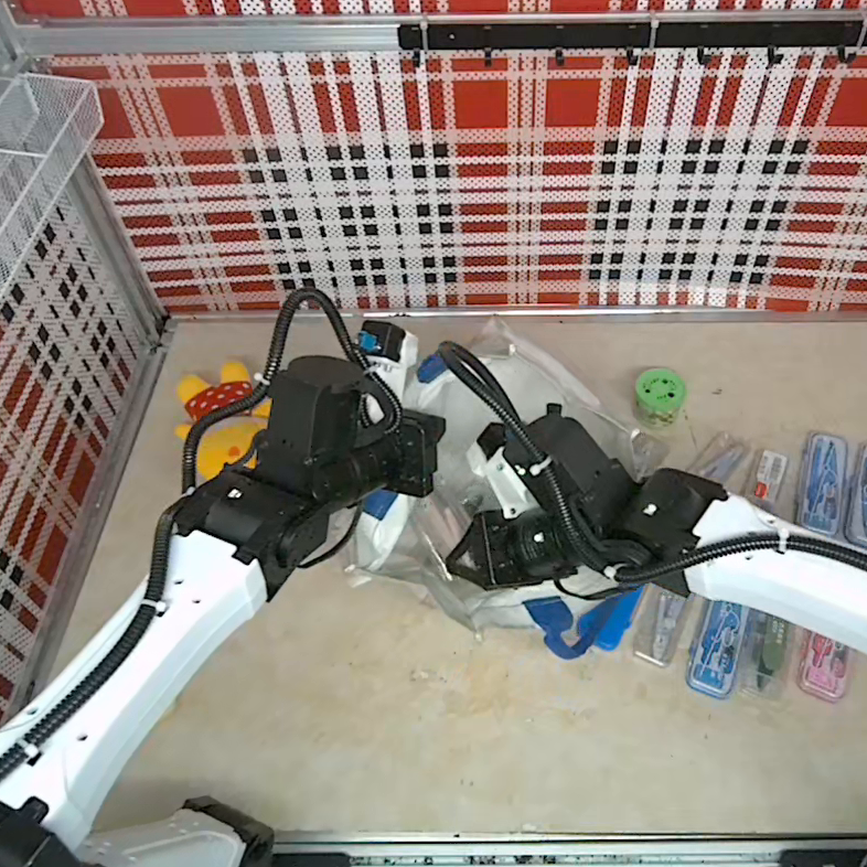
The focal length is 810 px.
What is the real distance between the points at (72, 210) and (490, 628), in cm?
79.4
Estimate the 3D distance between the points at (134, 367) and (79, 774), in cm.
93.5
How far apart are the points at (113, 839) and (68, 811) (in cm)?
15.3
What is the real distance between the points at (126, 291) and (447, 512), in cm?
68.2
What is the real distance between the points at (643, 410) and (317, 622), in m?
0.495
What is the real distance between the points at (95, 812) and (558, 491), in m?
0.345
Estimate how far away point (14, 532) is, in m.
0.932
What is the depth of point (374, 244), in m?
1.191
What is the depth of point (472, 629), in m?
0.720
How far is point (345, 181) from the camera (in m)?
1.101
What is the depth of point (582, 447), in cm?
61.6
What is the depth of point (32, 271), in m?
0.973
